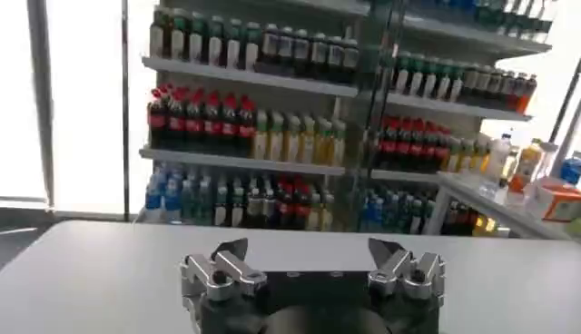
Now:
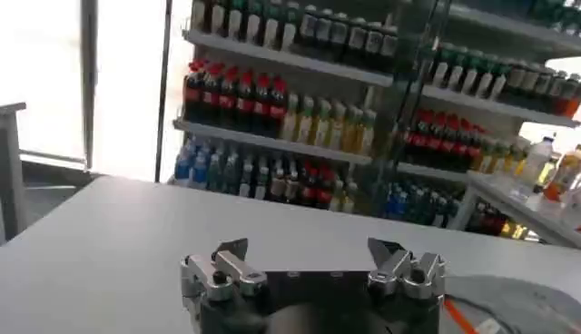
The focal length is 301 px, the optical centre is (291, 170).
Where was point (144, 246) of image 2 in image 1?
[111, 296]
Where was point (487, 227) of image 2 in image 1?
[461, 223]
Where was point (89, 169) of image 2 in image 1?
[51, 207]
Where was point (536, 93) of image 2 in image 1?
[490, 92]
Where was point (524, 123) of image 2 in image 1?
[483, 121]
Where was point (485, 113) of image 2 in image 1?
[447, 115]
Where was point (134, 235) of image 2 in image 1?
[99, 285]
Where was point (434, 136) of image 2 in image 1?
[402, 141]
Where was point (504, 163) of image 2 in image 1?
[470, 161]
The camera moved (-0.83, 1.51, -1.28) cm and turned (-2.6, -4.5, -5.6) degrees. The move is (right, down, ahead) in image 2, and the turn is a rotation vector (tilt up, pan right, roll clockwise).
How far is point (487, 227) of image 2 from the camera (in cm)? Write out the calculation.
Match in image 1: (461, 223)
Lens distortion: small
Without the rotation = (461, 223) rotated by (2.6, 4.5, 5.6) degrees = (486, 229)
Disparity in y = 229 - 227 = 2 px, too small to triangulate
Estimated depth ≈ 155.4 cm
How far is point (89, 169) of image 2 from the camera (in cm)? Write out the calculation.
Match in image 1: (51, 207)
Lens distortion: small
Without the rotation = (51, 207) rotated by (2.6, 4.5, 5.6) degrees = (86, 170)
Disparity in x = 86 - 89 = -3 px, too small to triangulate
Estimated depth ≈ 197.9 cm
